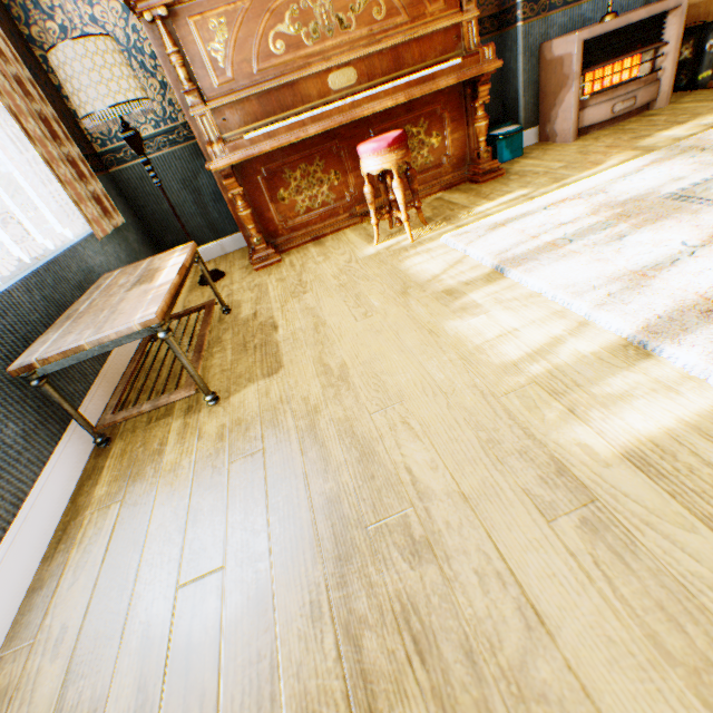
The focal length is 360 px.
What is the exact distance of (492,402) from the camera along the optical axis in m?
1.33

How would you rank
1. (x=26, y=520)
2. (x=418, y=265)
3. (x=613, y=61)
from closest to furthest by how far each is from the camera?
(x=26, y=520) → (x=418, y=265) → (x=613, y=61)

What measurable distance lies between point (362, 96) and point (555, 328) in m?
2.47

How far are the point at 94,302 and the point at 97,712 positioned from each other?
1741 mm

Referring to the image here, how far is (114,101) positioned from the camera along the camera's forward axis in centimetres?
251

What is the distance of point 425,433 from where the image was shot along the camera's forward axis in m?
1.31

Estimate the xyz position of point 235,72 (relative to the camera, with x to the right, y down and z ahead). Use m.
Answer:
(-0.93, -2.18, 2.75)

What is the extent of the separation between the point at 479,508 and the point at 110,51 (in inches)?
140

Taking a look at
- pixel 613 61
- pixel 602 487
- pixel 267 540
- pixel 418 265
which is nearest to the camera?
pixel 602 487

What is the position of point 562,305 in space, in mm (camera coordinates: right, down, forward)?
(958, -236, 1662)

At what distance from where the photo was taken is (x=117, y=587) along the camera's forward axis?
1.17 meters

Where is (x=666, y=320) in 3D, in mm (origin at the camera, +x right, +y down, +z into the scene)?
(1192, -139, 1369)

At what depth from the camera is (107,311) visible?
1719 millimetres

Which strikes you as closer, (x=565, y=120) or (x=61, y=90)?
(x=61, y=90)

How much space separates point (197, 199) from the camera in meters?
3.85

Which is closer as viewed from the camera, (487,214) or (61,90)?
(487,214)

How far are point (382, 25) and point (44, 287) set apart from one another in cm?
310

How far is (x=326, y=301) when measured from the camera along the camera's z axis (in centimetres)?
242

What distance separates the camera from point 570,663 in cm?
74

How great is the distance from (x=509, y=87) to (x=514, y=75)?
0.43 ft

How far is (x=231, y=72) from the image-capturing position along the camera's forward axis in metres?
2.74

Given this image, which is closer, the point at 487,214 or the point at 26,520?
the point at 26,520

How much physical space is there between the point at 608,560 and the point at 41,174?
3.86m
